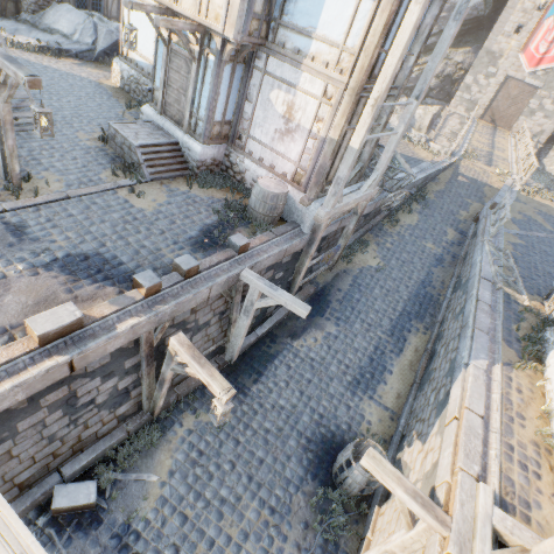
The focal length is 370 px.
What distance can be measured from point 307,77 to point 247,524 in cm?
1053

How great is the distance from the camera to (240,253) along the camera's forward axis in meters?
9.17

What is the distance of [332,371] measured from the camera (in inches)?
455

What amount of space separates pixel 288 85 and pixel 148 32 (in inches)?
302

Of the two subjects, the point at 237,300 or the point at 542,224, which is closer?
the point at 237,300

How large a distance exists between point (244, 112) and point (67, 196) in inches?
219

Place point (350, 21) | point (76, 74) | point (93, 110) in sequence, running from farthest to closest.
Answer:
point (76, 74) > point (93, 110) > point (350, 21)

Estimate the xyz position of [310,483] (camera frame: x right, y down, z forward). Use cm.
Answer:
(77, 489, 896)

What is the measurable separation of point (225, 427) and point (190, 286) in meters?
3.87

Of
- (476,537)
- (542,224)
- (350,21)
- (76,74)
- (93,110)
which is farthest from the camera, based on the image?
(542,224)

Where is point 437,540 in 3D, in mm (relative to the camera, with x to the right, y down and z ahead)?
(2310, 3817, 5605)

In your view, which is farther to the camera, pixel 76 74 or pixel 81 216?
pixel 76 74

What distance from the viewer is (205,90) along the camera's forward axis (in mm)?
10521

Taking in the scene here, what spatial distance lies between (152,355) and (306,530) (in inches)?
198

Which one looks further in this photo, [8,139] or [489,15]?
[489,15]

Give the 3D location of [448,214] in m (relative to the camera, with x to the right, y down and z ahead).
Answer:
(8.35, -3.11, 18.85)

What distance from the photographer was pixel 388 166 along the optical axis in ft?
43.4

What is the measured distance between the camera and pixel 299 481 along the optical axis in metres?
8.91

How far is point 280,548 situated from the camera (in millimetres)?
7761

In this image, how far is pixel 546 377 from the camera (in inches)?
363

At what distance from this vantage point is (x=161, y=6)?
1015cm

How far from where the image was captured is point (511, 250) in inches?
580

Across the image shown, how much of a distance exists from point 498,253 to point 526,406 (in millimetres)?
6856
